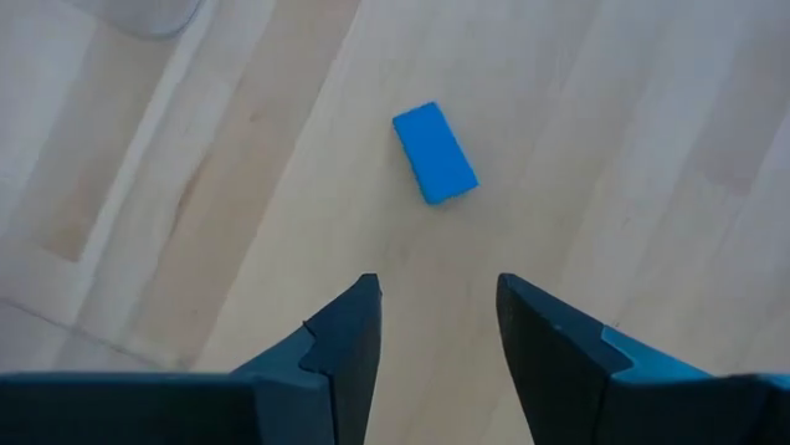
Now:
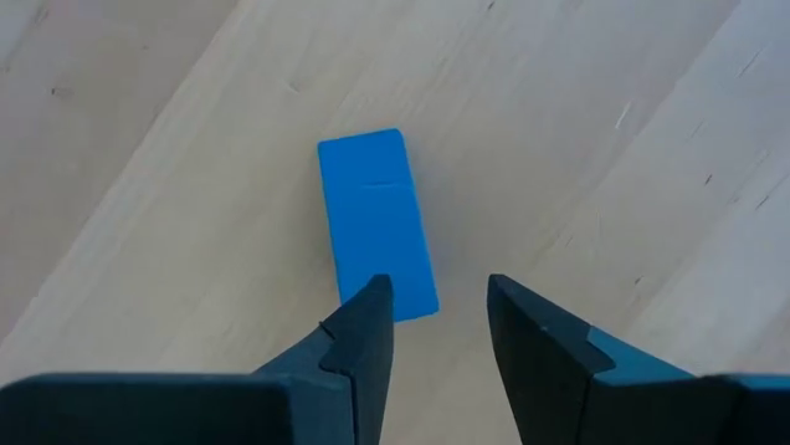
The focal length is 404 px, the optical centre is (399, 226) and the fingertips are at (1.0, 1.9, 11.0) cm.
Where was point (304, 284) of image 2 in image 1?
[398, 199]
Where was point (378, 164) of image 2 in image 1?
[428, 123]
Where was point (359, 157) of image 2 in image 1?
[420, 118]
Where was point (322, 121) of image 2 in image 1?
[393, 106]
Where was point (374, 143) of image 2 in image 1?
[423, 111]
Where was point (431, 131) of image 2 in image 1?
[454, 102]
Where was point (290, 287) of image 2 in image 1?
[390, 203]
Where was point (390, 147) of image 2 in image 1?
[433, 112]
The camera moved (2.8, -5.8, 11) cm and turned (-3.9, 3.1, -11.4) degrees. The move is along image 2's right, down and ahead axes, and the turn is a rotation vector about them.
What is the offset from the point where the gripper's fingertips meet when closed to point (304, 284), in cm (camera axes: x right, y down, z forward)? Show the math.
Match in image 1: (398, 199)
Lens distortion: small
Corrected for the turn = (398, 199) rotated by (3.9, -3.1, 11.4) degrees = (384, 169)
Parallax in y = 169 − 284 = -115 px
Pixels from centre = 169 − 226 = -57 px
Depth = (focal length × move down − pixels from centre × move ahead) ÷ parallax = (404 × (-5.8) − (-57) × 11) ÷ (-115) = (-2343.2 − (-627)) ÷ (-115) = -1716.2 ÷ (-115) = 14.9 cm
Right of the camera = (x − centre x) × depth ÷ focal length = (304 − 399) × 14.9 ÷ 404 = -3.5 cm
Down from the camera = (y − centre y) × depth ÷ focal length = (284 − 226) × 14.9 ÷ 404 = 2.1 cm
From the fingertips = (right, down, depth) − fingertips = (-3.5, 2.1, 14.9) − (1.0, 1.9, 11.0) = (-4.5, 0.2, 3.9) cm
If I closed now, would that point be between the fingertips? no
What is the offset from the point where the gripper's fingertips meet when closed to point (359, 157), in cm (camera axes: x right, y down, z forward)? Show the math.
Match in image 1: (420, 118)
Lens distortion: small
Corrected for the turn = (420, 118) rotated by (3.9, -3.1, 11.4) degrees = (423, 93)
Parallax in x = 423 − 359 = 64 px
Pixels from centre = 423 − 399 = 24 px
Depth = (focal length × move right − pixels from centre × move ahead) ÷ parallax = (404 × 2.8 − 24 × 11) ÷ 64 = (1131.2 − 264) ÷ 64 = 867.2 ÷ 64 = 13.6 cm
Right of the camera = (x − centre x) × depth ÷ focal length = (359 − 399) × 13.6 ÷ 404 = -1.3 cm
Down from the camera = (y − centre y) × depth ÷ focal length = (157 − 226) × 13.6 ÷ 404 = -2.3 cm
From the fingertips = (right, down, depth) − fingertips = (-1.3, -2.3, 13.6) − (1.0, 1.9, 11.0) = (-2.3, -4.2, 2.6) cm
If I closed now, would that point be between the fingertips? no
